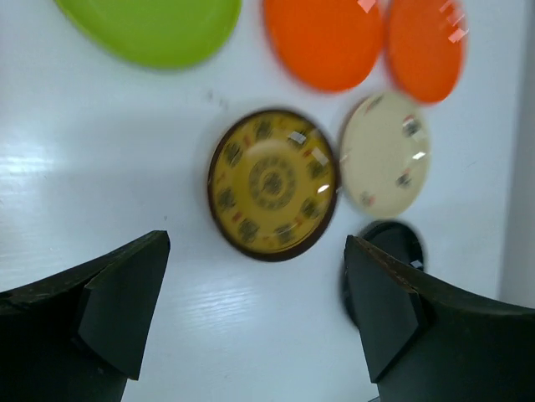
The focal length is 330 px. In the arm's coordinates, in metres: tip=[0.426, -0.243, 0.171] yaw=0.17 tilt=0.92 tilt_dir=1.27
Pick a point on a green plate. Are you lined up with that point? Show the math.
Green plate: pixel (162, 33)
Spot straight below the gripper: (167, 208)
Offset right in the image ~ -0.005 m
Offset up in the image ~ 0.140 m
Image right, in the arm's axes = (cos(yaw), sin(yaw)) = (cos(0.17), sin(0.17)) = (0.986, 0.169)
Image up, in the arm's axes = (-sin(yaw), cos(yaw)) = (-0.169, 0.986)
Move = offset right * image right + offset up * image up = -0.005 * (0.986, 0.169) + 0.140 * (-0.169, 0.986) = (-0.029, 0.137) m
Target = tip + move = (0.426, -0.243) + (-0.029, 0.137) = (0.397, -0.106) m
Length of the move = sqrt((-0.029)**2 + 0.137**2) = 0.140 m
Lined up (within 0.02 m)? 0.140 >= 0.02, so no
